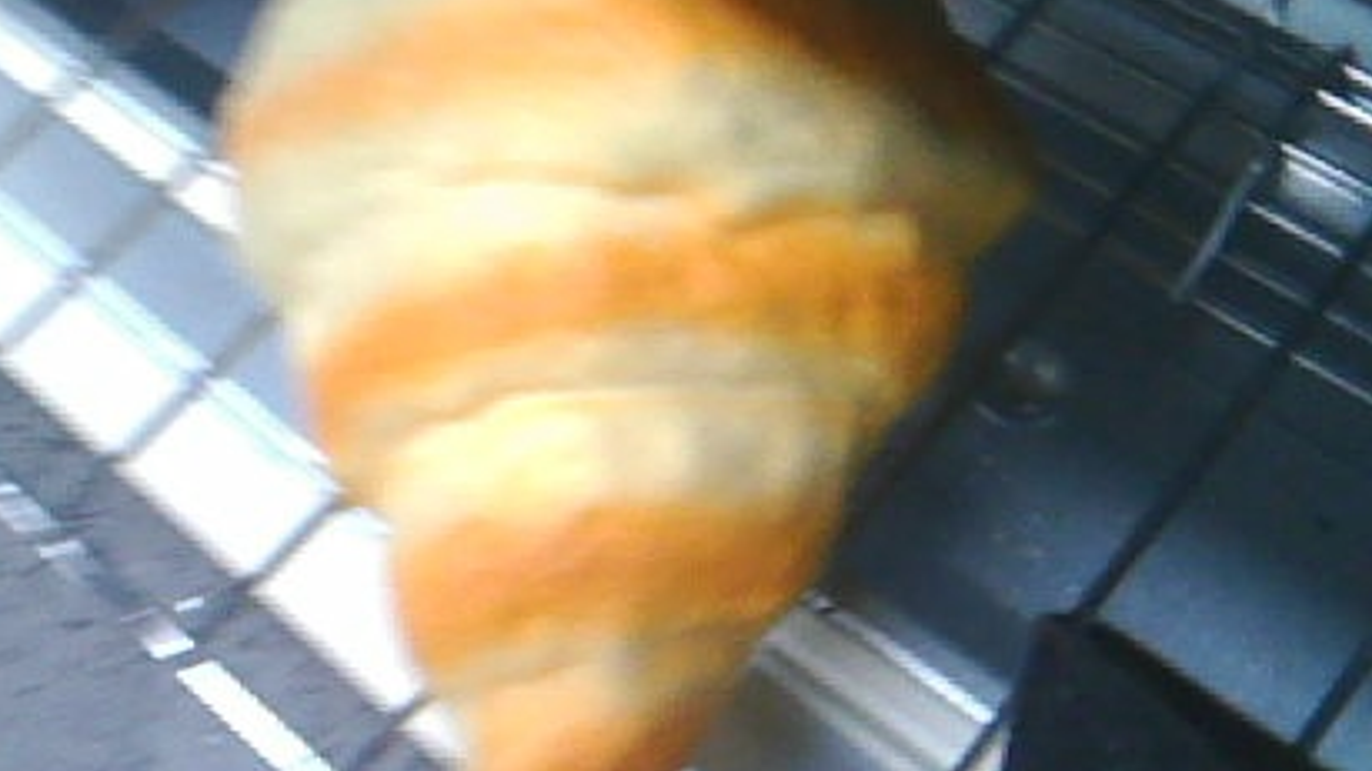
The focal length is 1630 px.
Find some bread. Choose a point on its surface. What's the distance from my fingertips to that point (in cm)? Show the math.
Where the fingertips would meet: at (490, 756), depth ≈ 11.7 cm
Bread: at (619, 145), depth ≈ 15.9 cm
Ahead = object depth − fingertip depth = 15.9 − 11.7 = 4.2 cm
Right of the fingertips ≈ 1.3 cm
Down from the fingertips ≈ -4.8 cm
Distance = √(ahead² + right² + down²) = √(4.2² + 1.3² + (-4.8)²) = 6.5 cm
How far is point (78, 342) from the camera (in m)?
0.247
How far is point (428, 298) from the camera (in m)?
0.167
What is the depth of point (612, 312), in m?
0.159
